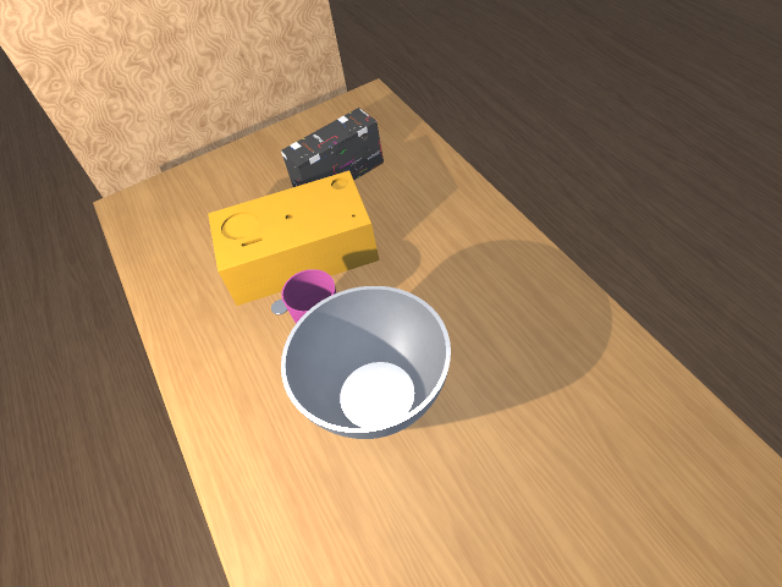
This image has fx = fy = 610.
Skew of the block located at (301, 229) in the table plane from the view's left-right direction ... 17 deg
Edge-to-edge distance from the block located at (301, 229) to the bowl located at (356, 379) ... 11 cm
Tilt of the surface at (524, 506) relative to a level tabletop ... 0 deg
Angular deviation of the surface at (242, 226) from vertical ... 90 deg
